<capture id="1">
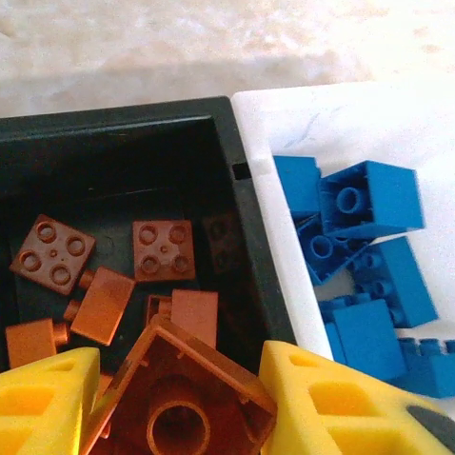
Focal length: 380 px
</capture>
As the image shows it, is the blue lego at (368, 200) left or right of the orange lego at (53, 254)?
right
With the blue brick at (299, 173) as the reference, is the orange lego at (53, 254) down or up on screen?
down
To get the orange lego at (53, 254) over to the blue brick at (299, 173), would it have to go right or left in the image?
right
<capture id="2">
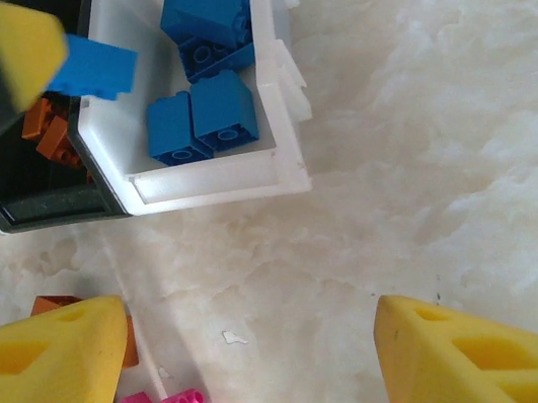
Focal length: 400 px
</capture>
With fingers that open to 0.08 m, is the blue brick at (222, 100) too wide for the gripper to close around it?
nope
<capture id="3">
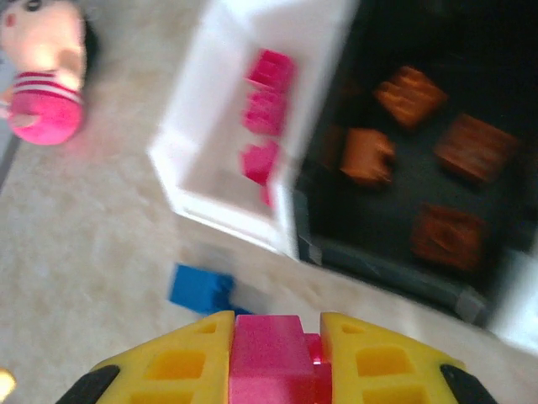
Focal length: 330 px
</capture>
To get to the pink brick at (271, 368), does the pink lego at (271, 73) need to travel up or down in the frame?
down
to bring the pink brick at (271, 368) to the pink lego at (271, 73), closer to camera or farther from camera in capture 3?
farther
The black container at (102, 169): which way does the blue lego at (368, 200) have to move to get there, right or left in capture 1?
left
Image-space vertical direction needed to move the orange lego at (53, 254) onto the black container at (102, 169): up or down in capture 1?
up
